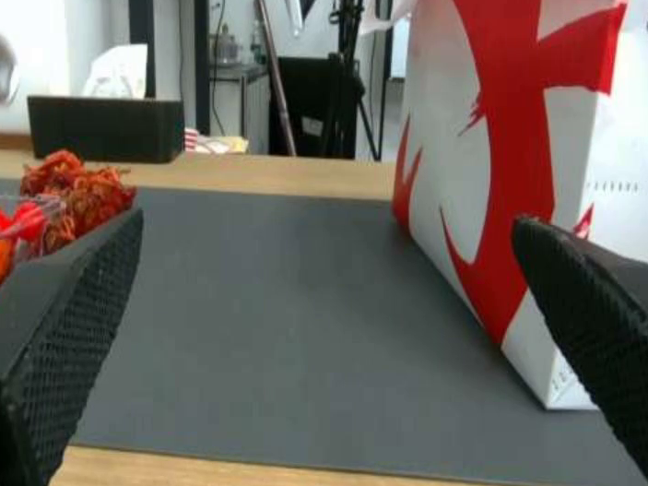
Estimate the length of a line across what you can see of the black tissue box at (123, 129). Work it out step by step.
Real size ≈ 24.4 cm
Opposite edges: (30, 126), (183, 132)
Size in the image = √((183 − 30)² + (132 − 126)²) = 153 px
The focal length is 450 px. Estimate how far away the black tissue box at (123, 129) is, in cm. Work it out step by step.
Distance = focal length × real size / size in the image = 450 × 24.4 / 153 = 71.8 cm
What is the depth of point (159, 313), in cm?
32.8
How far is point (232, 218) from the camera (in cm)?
51.1
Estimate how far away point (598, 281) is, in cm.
8.8
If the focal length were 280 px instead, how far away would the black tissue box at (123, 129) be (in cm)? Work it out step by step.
Distance = focal length × real size / size in the image = 280 × 24.4 / 153 = 44.7 cm
